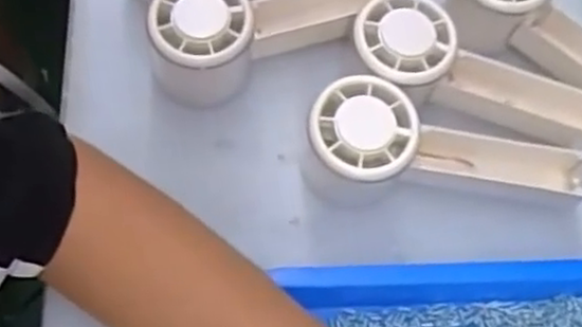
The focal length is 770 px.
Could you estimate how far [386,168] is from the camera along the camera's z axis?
39.3 centimetres

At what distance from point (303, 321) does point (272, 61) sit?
16.6 cm

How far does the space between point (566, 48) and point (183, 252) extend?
0.256 m

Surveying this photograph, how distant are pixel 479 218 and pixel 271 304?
14.2 cm

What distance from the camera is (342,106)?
400mm

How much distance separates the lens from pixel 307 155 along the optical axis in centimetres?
44.8

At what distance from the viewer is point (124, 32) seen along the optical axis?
1.550ft

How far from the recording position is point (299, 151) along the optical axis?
1.471ft

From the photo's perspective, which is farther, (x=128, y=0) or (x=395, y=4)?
(x=128, y=0)

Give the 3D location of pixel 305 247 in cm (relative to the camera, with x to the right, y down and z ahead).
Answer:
(0.8, 4.7, 44.2)

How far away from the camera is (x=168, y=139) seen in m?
0.451

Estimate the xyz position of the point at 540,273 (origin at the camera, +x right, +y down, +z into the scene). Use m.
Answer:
(0.129, 0.056, 0.408)

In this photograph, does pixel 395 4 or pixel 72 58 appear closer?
pixel 395 4

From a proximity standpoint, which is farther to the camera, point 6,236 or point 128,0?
point 128,0

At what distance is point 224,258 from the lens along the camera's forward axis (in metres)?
0.364

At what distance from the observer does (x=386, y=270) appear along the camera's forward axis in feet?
1.329

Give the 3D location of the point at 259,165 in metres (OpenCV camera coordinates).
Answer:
(-0.018, 0.001, 0.445)

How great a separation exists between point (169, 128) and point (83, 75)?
64 millimetres

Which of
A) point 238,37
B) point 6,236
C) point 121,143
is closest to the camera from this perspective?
point 6,236

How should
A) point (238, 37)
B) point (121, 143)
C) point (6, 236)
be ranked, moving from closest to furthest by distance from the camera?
point (6, 236)
point (238, 37)
point (121, 143)

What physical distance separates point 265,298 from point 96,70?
190 millimetres

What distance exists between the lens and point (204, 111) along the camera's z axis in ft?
1.495

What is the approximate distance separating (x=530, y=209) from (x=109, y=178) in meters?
0.227
